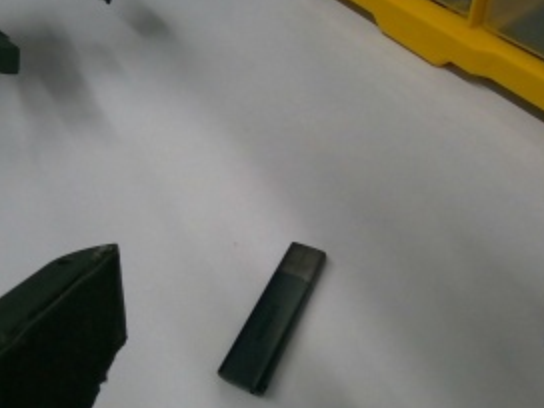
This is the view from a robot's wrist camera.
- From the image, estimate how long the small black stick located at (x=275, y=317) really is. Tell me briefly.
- 6.1 cm or so.
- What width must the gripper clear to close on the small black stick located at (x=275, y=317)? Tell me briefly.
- Close to 1.6 cm.
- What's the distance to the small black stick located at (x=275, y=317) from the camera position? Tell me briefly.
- About 16.4 cm.
